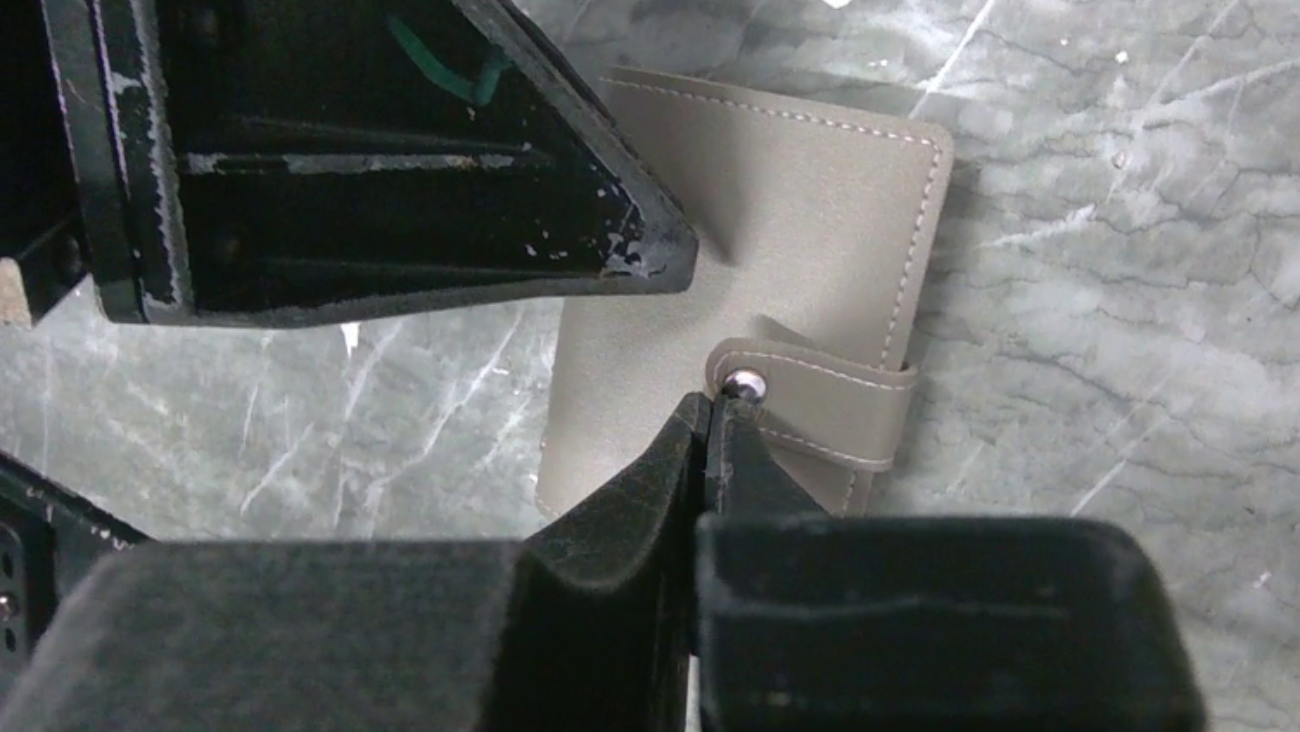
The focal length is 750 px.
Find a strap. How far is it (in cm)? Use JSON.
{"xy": [837, 402], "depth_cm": 14.6}
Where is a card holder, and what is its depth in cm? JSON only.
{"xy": [806, 182], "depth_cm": 14.4}
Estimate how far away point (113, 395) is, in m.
0.262
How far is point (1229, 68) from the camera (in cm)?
13.0
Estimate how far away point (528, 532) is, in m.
0.205
